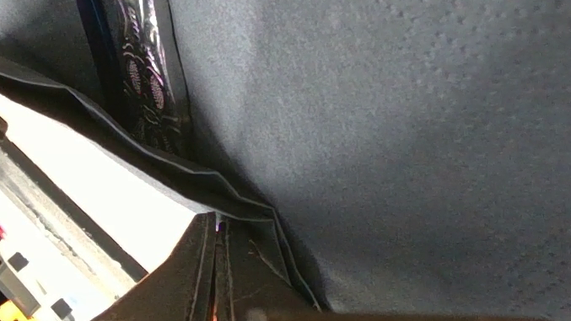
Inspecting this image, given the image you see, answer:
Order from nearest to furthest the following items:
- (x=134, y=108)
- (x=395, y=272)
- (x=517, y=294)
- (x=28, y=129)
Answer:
(x=517, y=294) < (x=395, y=272) < (x=134, y=108) < (x=28, y=129)

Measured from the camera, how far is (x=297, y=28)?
8.3 cm

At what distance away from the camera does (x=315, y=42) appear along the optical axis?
3.25 inches

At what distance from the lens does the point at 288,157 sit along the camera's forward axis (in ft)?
0.356

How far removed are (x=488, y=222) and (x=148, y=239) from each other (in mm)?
176

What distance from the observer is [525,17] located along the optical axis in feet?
0.196

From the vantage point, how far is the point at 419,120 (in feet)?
0.260

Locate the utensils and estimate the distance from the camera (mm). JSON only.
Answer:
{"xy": [127, 51], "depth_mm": 120}

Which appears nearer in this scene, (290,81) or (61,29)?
(290,81)

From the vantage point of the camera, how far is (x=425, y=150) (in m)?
0.082

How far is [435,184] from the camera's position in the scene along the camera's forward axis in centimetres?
8.6

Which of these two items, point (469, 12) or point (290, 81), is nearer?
point (469, 12)

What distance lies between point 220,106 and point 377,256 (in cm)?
4.4

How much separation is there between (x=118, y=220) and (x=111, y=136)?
111 mm

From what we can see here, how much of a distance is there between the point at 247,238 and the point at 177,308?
0.044 m

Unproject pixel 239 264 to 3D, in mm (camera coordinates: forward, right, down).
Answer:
(104, -9, 20)

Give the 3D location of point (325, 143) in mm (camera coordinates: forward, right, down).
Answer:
(97, 7, -3)

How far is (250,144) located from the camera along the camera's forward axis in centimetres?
11.5
